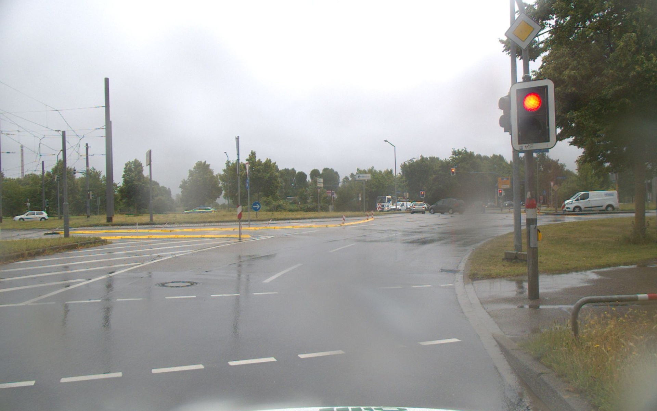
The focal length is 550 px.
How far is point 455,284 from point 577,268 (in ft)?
10.4

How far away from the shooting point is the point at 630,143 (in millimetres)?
19011

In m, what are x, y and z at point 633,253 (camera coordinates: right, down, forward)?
(7.58, 1.23, 13.97)

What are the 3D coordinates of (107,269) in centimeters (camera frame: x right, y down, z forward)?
(-491, 138, 1198)

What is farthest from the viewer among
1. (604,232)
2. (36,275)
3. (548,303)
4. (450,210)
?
(450,210)

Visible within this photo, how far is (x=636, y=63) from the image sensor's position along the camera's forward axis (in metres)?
14.5

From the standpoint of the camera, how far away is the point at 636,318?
17.7 ft

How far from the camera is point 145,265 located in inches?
500

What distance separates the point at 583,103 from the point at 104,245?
15587 millimetres

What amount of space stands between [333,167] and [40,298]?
37207mm

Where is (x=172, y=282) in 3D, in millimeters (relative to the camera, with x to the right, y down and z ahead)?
(-2962, 1400, 10174)

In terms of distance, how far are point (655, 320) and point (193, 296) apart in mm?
6296

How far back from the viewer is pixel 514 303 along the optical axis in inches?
322

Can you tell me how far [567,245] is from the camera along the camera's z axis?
54.8 ft

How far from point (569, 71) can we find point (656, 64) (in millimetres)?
2250

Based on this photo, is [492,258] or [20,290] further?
[492,258]

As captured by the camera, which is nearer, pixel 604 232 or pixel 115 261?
pixel 115 261

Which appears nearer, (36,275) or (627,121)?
(36,275)

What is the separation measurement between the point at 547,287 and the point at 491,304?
1.84 meters

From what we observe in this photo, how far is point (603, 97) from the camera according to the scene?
15.5m

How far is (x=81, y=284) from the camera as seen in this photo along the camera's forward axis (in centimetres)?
997

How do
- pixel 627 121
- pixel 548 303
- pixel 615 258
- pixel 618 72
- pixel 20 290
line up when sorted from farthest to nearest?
1. pixel 627 121
2. pixel 618 72
3. pixel 615 258
4. pixel 20 290
5. pixel 548 303

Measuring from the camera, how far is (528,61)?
8.56 metres
